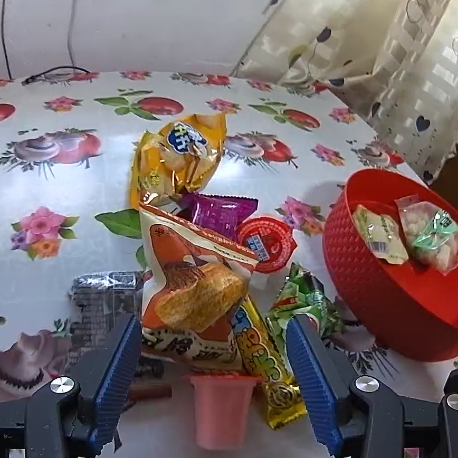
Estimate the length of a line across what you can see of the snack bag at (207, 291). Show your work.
Actual size ≈ 5.6 cm
Edge pixels: (144, 283), (243, 297)
Size in the image = √((243 − 144)² + (297 − 283)²) = 100 px
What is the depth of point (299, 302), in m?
0.202
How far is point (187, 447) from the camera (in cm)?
15.7
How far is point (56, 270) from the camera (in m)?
0.218
